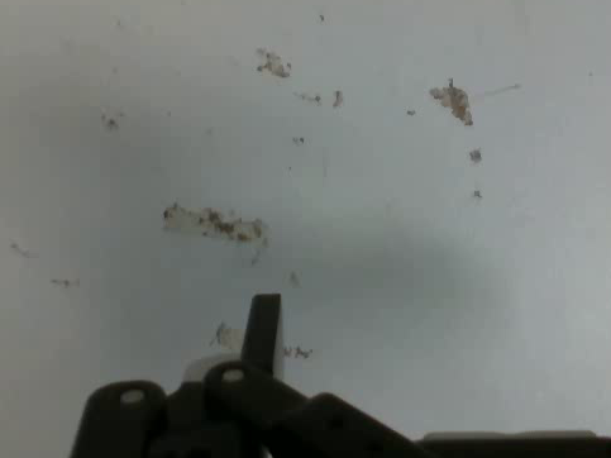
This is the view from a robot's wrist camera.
Query: Estimate, in the real 3D scene, the distance from pixel [430, 119] to pixel [509, 43]. Give it in inches.
Result: 1.6 in
Query: What is the depth value of pixel [554, 181] (inches)?
Result: 10.9 in
Query: Pixel [600, 342] — depth (inches)?
Result: 10.7 in
Query: Are the camera and pixel [430, 119] separated by more than 20 in? Yes or no?
Result: No
Query: distance from camera to pixel [416, 356] (inches)?
Result: 11.0 in
Query: How far off is pixel [297, 185] from whoever took this picture (inches)?
Result: 11.2 in
Query: I want to know how far pixel [600, 342] is from pixel [554, 181]. Give it in inches.
Result: 2.4 in
Query: Checking: how far is pixel [402, 143] from my camera right now (inches)?
Result: 11.1 in
